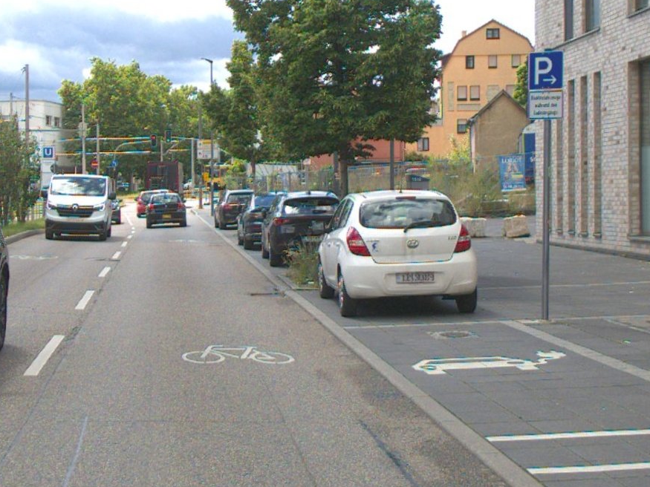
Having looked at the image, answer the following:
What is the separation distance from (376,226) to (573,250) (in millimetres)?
12158

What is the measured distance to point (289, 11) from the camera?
2052cm

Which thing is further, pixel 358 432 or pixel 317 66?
pixel 317 66

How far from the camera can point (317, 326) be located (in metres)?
14.3

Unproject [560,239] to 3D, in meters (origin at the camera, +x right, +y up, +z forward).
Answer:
(5.43, 0.10, 28.35)

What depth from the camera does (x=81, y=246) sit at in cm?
3200

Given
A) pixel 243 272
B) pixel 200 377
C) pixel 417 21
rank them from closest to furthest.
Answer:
1. pixel 200 377
2. pixel 417 21
3. pixel 243 272

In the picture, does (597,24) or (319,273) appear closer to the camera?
(319,273)

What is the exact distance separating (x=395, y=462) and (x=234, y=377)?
3196mm

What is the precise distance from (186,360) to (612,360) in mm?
3824

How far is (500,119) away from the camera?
74.2 m

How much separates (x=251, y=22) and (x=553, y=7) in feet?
36.2

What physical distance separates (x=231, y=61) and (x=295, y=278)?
19461 millimetres

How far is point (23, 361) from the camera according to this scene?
11.0m

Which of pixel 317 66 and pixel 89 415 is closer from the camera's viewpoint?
pixel 89 415

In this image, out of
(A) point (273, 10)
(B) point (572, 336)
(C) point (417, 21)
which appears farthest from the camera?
(A) point (273, 10)

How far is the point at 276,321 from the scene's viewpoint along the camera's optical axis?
48.3 ft

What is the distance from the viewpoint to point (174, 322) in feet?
46.8

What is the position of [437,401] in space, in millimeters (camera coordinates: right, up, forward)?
(831, -1125, 9084)

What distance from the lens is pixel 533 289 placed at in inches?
711

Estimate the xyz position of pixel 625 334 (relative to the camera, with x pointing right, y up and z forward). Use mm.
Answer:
(3062, -880, 12624)

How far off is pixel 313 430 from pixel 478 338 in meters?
4.88

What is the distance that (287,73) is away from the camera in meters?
20.7
